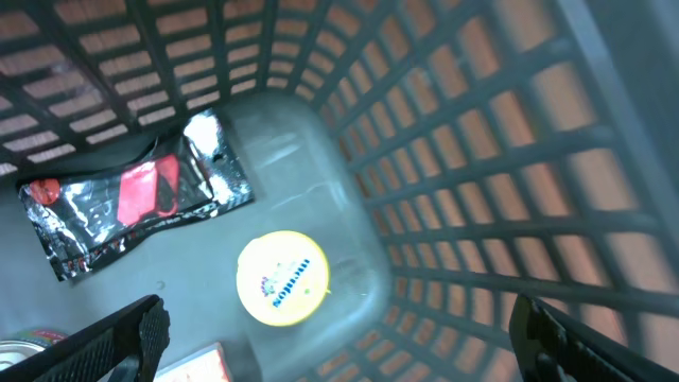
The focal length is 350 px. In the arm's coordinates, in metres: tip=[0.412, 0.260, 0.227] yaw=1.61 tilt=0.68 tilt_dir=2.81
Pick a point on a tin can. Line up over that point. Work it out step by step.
Tin can: pixel (29, 341)
Where the gripper would land: (267, 271)
Gap right in the image ≈ -0.159 m
Gap up in the image ≈ -0.047 m
Image right, in the arm's axes = (cos(yaw), sin(yaw)) = (cos(1.61), sin(1.61)) = (-0.039, 0.999)
Image up, in the arm's axes = (-sin(yaw), cos(yaw)) = (-0.999, -0.039)
Move = gap right · image right + gap up · image up = -0.159 · (-0.039, 0.999) + (-0.047) · (-0.999, -0.039) = (0.053, -0.157) m
Target = tip + move = (0.412, 0.260) + (0.053, -0.157) = (0.465, 0.103) m
Distance to move = √(0.053² + (-0.157)²) = 0.166 m
Already lined up (within 0.02 m)? 0.166 ≥ 0.02, so no
